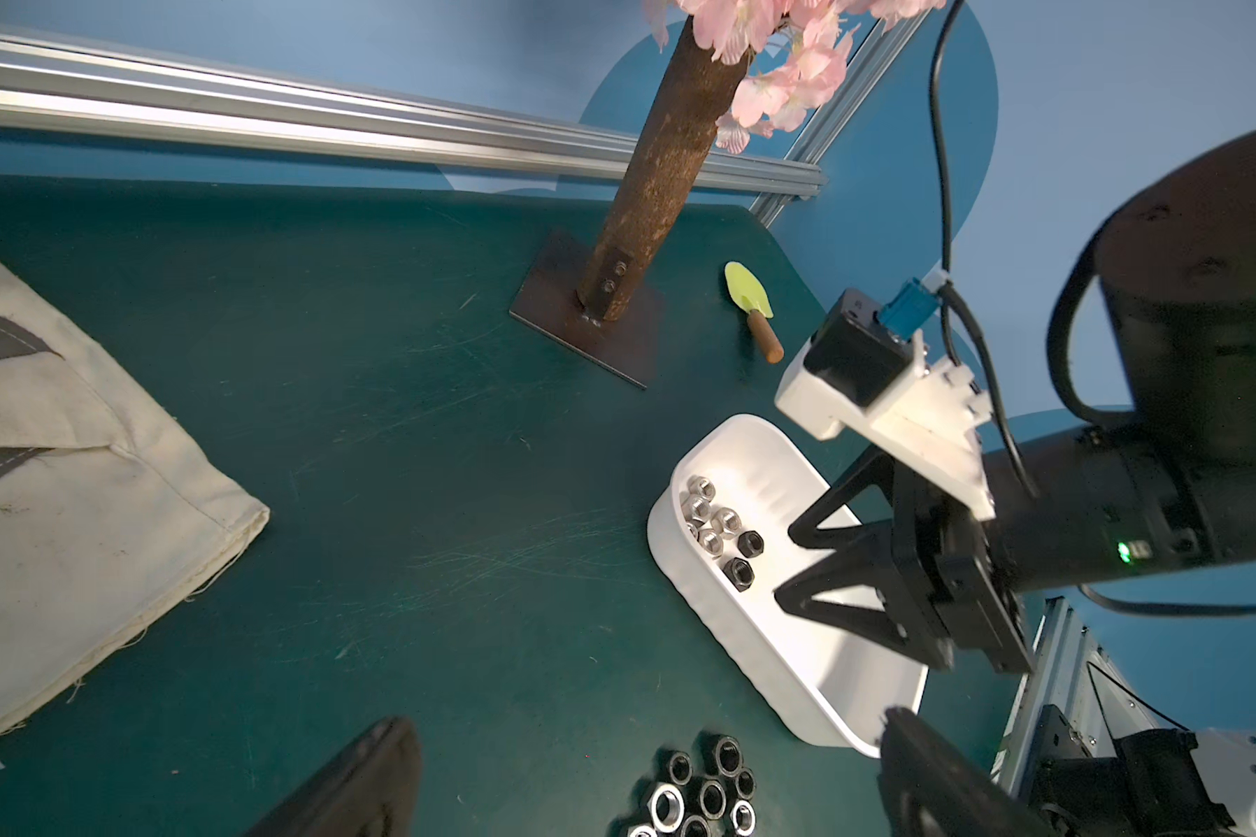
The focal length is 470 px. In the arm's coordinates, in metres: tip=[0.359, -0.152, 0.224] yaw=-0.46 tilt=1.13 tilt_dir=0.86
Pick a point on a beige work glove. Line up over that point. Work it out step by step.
Beige work glove: pixel (94, 470)
Going straight down, the gripper lands at: (464, 761)
Gap right in the image: about -0.197 m
Gap up in the image: about 0.108 m
Image right, in the arm's axes = (cos(yaw), sin(yaw)) = (cos(-0.46), sin(-0.46)) = (0.896, -0.444)
Image up, in the arm's axes = (-sin(yaw), cos(yaw)) = (0.444, 0.896)
Move = gap right * image right + gap up * image up = -0.197 * (0.896, -0.444) + 0.108 * (0.444, 0.896) = (-0.129, 0.184) m
Target = tip + move = (0.359, -0.152) + (-0.129, 0.184) = (0.230, 0.032) m
Length of the move = sqrt((-0.129)^2 + 0.184^2) = 0.225 m
Lined up before the move (within 0.02 m)? 0.225 >= 0.02, so no
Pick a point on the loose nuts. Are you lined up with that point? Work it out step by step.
Loose nuts: pixel (703, 793)
Going straight down, the gripper lands at: (464, 761)
Gap right in the image: about 0.145 m
Gap up in the image: about -0.013 m
Image right, in the arm's axes = (cos(yaw), sin(yaw)) = (cos(-0.46), sin(-0.46)) = (0.896, -0.444)
Image up, in the arm's axes = (-sin(yaw), cos(yaw)) = (0.444, 0.896)
Move = gap right * image right + gap up * image up = 0.145 * (0.896, -0.444) + (-0.013) * (0.444, 0.896) = (0.124, -0.076) m
Target = tip + move = (0.359, -0.152) + (0.124, -0.076) = (0.483, -0.228) m
Length of the move = sqrt(0.124^2 + (-0.076)^2) = 0.145 m
Lined up (within 0.02 m)? 0.145 >= 0.02, so no
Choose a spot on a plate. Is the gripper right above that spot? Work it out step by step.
Plate: pixel (559, 287)
Going straight down, the gripper lands at: (464, 761)
Gap right in the image: about 0.006 m
Gap up in the image: about 0.343 m
Image right, in the arm's axes = (cos(yaw), sin(yaw)) = (cos(-0.46), sin(-0.46)) = (0.896, -0.444)
Image up, in the arm's axes = (-sin(yaw), cos(yaw)) = (0.444, 0.896)
Move = gap right * image right + gap up * image up = 0.006 * (0.896, -0.444) + 0.343 * (0.444, 0.896) = (0.158, 0.305) m
Target = tip + move = (0.359, -0.152) + (0.158, 0.305) = (0.517, 0.153) m
Length of the move = sqrt(0.158^2 + 0.305^2) = 0.343 m
Lined up (within 0.02 m)? 0.343 >= 0.02, so no
